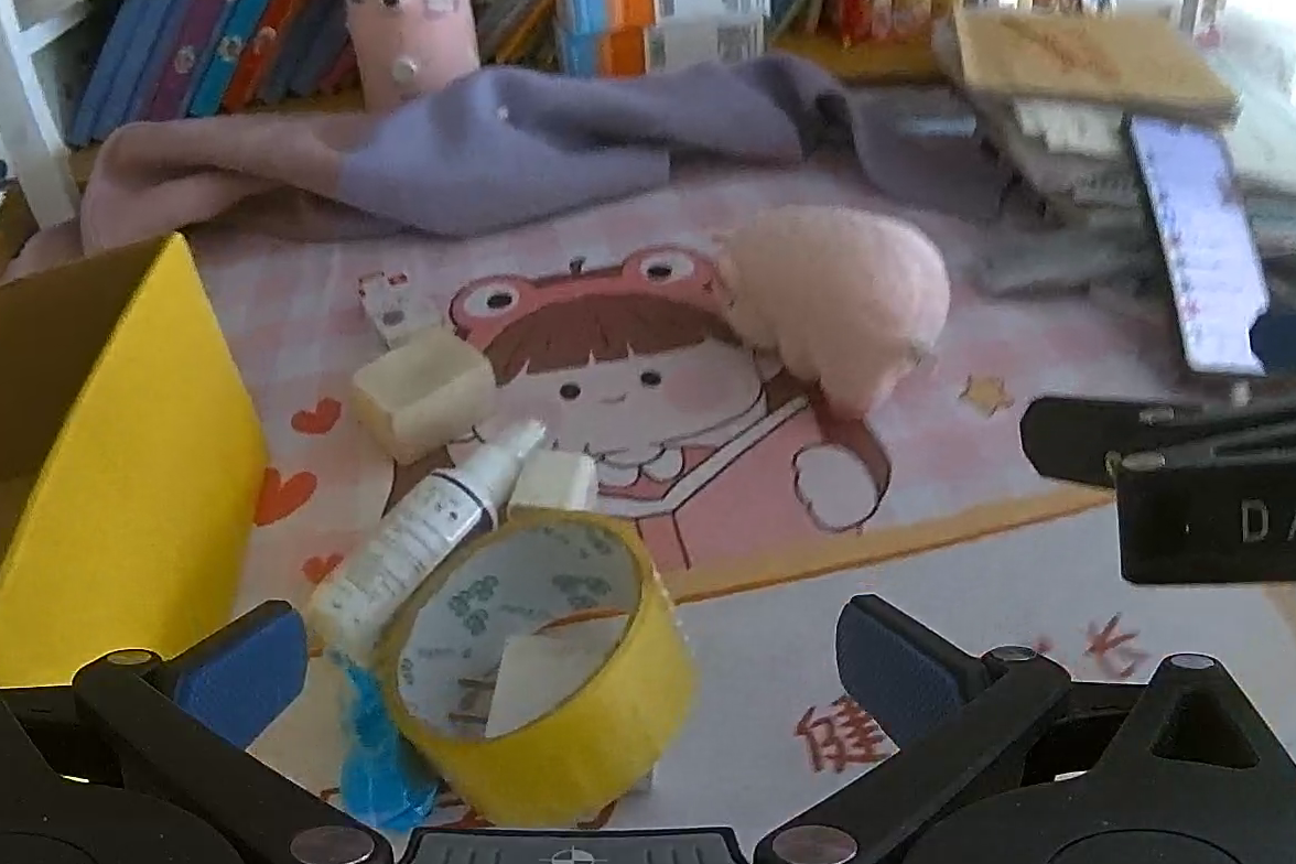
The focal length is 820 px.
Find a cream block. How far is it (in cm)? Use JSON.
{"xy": [420, 390], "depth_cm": 33.4}
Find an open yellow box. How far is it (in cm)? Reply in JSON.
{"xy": [24, 440], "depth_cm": 31.9}
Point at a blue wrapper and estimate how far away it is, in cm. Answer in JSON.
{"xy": [377, 749], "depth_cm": 21.2}
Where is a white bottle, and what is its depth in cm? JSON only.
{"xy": [413, 528], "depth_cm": 27.6}
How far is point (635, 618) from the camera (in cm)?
20.5
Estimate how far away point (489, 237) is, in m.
0.47
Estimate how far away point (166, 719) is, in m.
0.08
